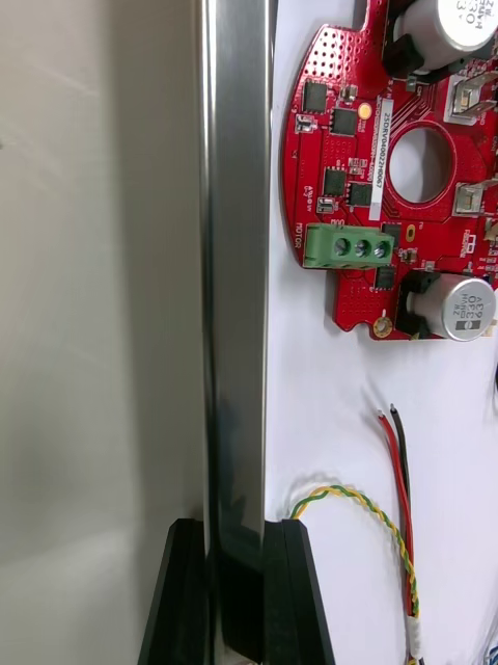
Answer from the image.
**Tell me the distance from the viewpoint to the spot at pixel (169, 303). Reply in plain English.**
Depth: 123 mm.

**How far is the spot at pixel (380, 502) from where the picture was taken? Reply in plain English.**
Around 172 mm.

**Let me know the depth of the spot at pixel (389, 132). Reply in plain English.**
It's about 134 mm away.

**How far is the spot at pixel (470, 65) from me, looking through this camera? Reply in plain English.**
I'd estimate 133 mm.

**distance camera the spot at pixel (423, 319)
Reply in plain English.**
The camera is 142 mm from the spot at pixel (423, 319).

